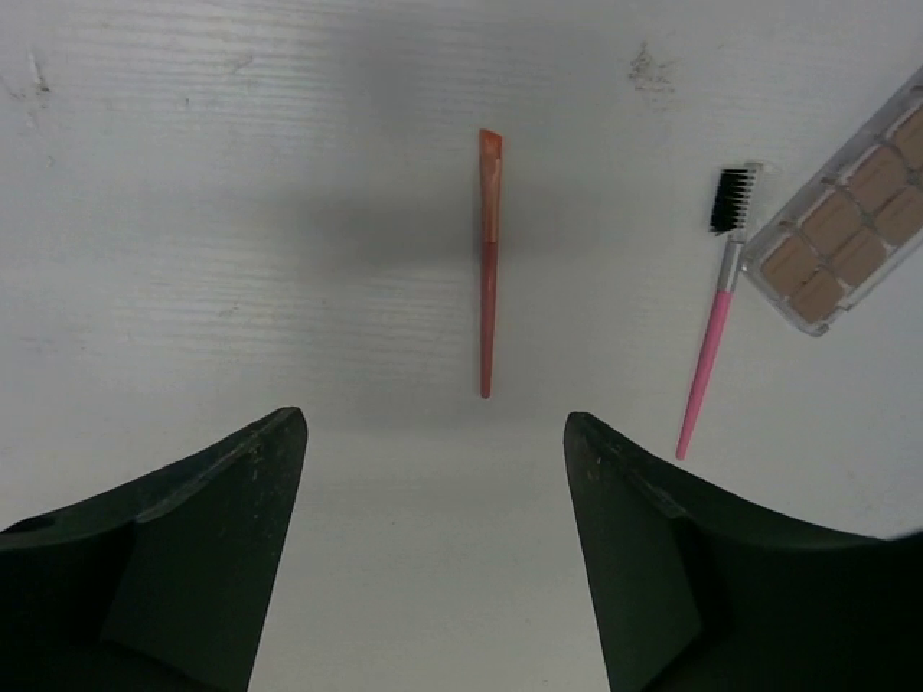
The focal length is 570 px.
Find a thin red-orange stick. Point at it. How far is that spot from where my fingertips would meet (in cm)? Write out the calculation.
Where the fingertips would meet: pixel (435, 419), depth ≈ 14.9 cm
Thin red-orange stick: pixel (489, 260), depth ≈ 20.9 cm
Ahead = object depth - fingertip depth = 20.9 - 14.9 = 6.0 cm
Right of the fingertips ≈ 1.8 cm
Down from the fingertips ≈ -5.2 cm
Total distance = √(ahead² + right² + down²) = √(6.0² + 1.8² + (-5.2)²) = 8.1 cm
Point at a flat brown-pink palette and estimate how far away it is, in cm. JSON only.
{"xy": [851, 216], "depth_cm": 21.2}
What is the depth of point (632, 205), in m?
0.21
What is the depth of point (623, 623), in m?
0.10
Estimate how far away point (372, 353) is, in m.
0.22
